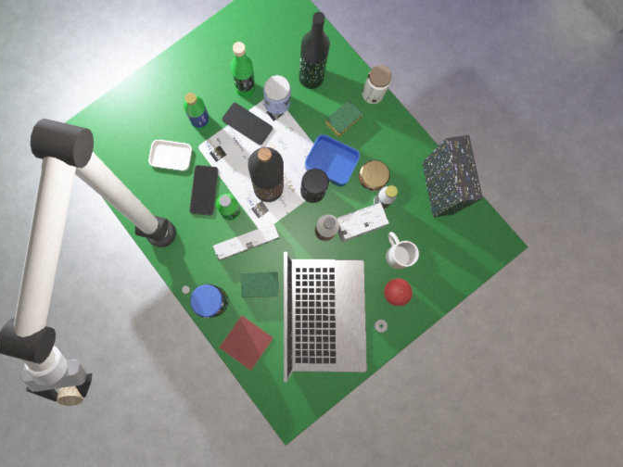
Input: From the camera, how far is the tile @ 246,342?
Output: Roughly 131 cm.
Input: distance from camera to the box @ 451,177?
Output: I'd say 122 cm.
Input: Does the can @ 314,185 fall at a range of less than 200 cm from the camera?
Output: Yes.
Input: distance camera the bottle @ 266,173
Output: Around 113 cm.
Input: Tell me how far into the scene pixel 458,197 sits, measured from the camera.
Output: The depth is 120 cm.
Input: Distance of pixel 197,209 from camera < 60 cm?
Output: No.
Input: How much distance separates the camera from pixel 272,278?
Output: It's 132 cm away.
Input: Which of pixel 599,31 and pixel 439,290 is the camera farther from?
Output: It's pixel 599,31.
